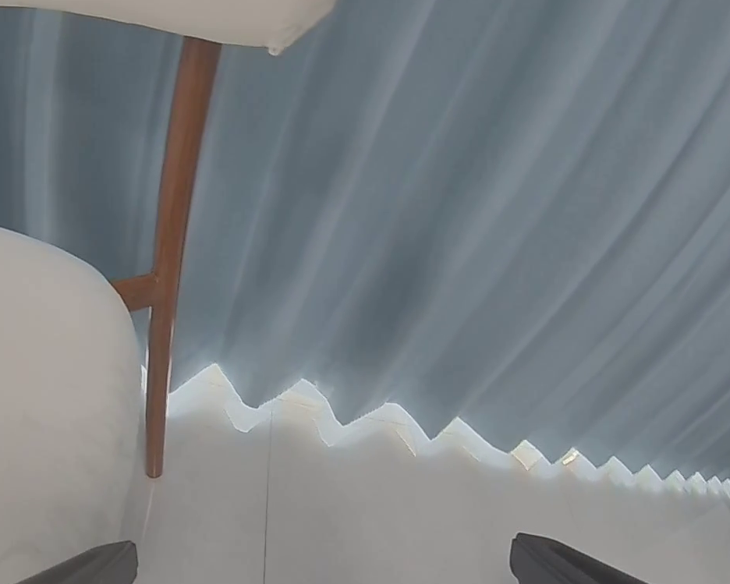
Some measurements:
[request] Camera-to-point at (343,153) range?
[reply] 47.7cm
[request] How long would a straight line from the point at (349,305) to the point at (683,342) be?
[reply] 71.8cm
[request] How far is the point at (412,490) from me, looking through this camera?
[reply] 75.3cm
[request] Checking: how far is the point at (349,305) from my camera right now?
[reply] 69.3cm
[request] what's the gap in depth from the point at (293,274) to the point at (683,342)
[reply] 19.0cm
